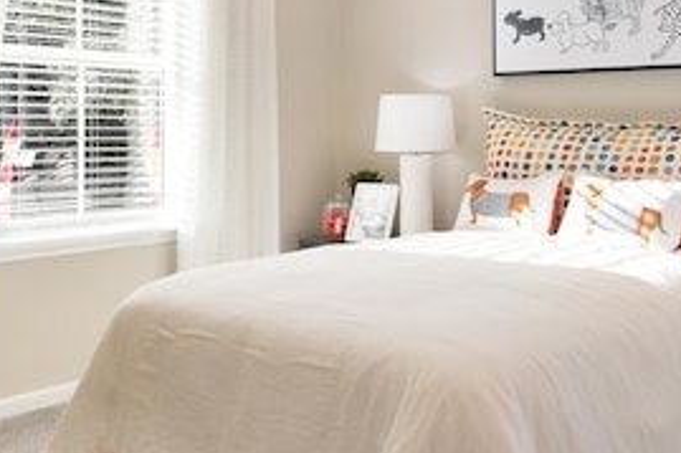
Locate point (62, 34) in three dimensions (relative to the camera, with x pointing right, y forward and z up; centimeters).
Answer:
(-116, 373, 82)

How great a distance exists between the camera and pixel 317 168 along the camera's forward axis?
4.70 metres

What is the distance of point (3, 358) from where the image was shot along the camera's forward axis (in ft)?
12.2

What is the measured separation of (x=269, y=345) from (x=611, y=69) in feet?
6.94

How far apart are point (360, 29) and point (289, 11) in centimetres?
40

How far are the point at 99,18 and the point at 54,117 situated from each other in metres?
0.47

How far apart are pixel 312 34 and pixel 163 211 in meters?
1.25

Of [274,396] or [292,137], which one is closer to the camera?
[274,396]

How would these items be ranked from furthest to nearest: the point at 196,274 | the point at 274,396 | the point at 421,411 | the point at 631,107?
1. the point at 631,107
2. the point at 196,274
3. the point at 274,396
4. the point at 421,411

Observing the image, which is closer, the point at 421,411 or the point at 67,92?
the point at 421,411

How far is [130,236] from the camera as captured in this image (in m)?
4.00

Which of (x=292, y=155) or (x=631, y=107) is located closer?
(x=631, y=107)

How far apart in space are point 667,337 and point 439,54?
7.89ft

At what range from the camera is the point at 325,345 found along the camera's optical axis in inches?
77.8

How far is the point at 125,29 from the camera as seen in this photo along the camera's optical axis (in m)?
3.91

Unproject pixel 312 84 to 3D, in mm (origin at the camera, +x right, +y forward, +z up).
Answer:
(-142, 4638, 771)

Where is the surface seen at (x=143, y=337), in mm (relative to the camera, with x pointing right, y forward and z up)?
(-512, 2432, -286)

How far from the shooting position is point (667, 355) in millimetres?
2112

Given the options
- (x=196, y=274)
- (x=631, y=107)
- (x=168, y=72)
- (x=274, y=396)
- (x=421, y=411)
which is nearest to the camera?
(x=421, y=411)

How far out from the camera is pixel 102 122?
154 inches

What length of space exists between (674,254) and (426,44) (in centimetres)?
196

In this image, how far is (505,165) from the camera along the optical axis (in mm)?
3577

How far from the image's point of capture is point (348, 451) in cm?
186
